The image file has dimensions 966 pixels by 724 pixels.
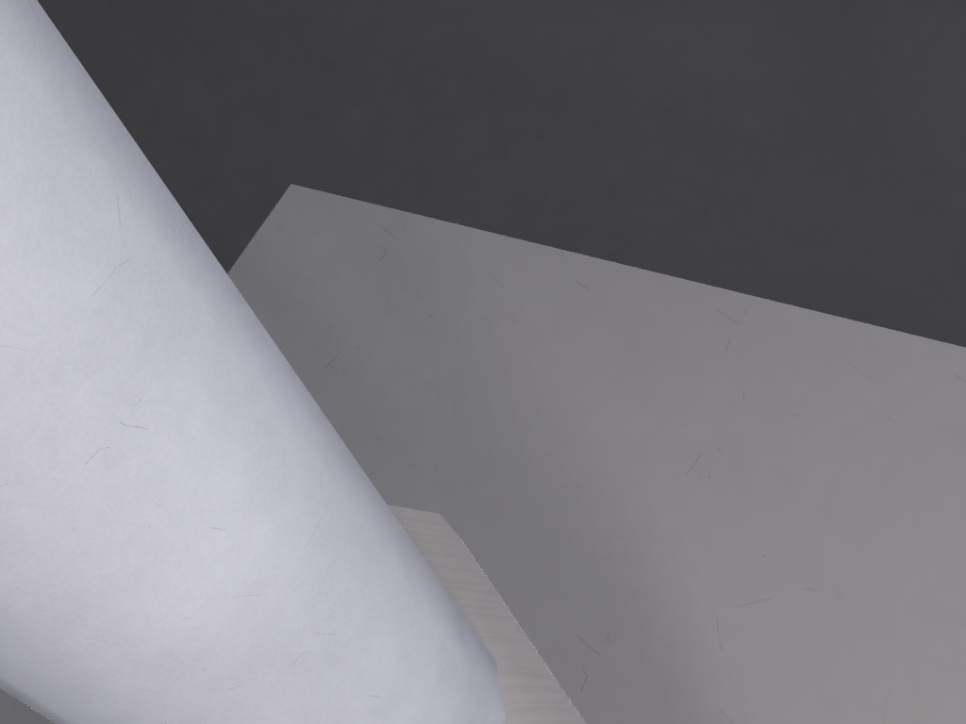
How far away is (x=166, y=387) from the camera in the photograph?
212 millimetres

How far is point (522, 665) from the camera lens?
400 millimetres

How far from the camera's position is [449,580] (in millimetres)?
412

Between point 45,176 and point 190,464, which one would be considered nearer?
point 45,176

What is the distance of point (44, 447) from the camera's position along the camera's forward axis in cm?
19.6

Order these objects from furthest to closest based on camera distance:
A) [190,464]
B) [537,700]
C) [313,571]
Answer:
[537,700]
[313,571]
[190,464]

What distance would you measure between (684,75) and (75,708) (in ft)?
5.140

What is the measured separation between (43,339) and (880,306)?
1.368 meters

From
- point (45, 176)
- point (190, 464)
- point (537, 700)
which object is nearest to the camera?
point (45, 176)

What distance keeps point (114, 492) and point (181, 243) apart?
40 mm

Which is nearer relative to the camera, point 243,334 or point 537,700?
point 243,334

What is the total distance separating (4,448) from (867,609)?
465 mm

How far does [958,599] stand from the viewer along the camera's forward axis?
1.919ft

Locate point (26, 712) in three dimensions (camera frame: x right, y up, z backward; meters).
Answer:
(-0.197, -0.151, -0.604)

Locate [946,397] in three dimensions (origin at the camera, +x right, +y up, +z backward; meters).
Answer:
(0.214, -0.016, -0.648)

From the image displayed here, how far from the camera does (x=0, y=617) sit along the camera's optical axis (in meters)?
0.221

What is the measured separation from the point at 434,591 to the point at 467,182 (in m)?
1.352

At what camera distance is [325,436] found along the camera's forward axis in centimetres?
27.6

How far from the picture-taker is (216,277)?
0.771 ft

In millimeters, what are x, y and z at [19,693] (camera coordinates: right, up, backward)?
(-85, -61, -258)

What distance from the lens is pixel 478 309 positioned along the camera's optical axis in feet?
2.349

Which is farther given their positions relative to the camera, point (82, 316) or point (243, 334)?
point (243, 334)

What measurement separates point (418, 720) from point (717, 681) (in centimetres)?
28.3
